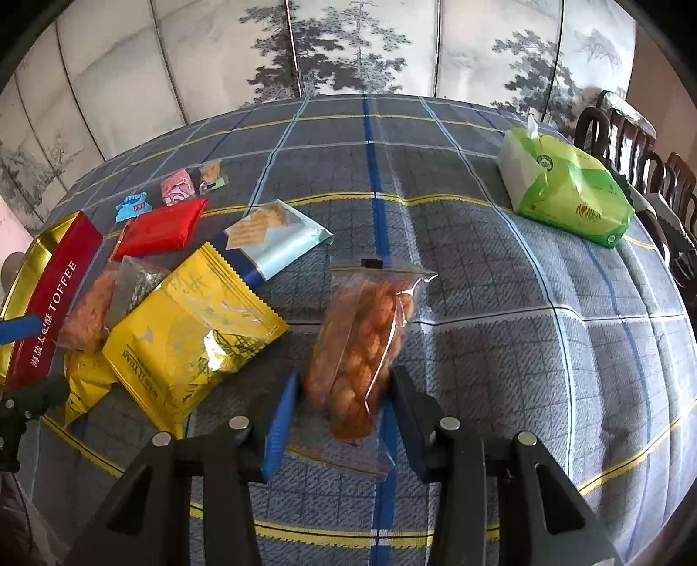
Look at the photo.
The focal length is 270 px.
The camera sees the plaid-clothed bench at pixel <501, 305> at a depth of 132 mm.
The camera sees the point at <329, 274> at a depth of 163 mm.
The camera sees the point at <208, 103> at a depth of 715 mm.
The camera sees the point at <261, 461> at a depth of 61 mm.
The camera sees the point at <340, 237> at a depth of 179 mm.
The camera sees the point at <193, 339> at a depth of 116 mm.
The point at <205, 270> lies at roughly 137 mm from the camera.
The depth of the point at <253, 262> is 153 mm.
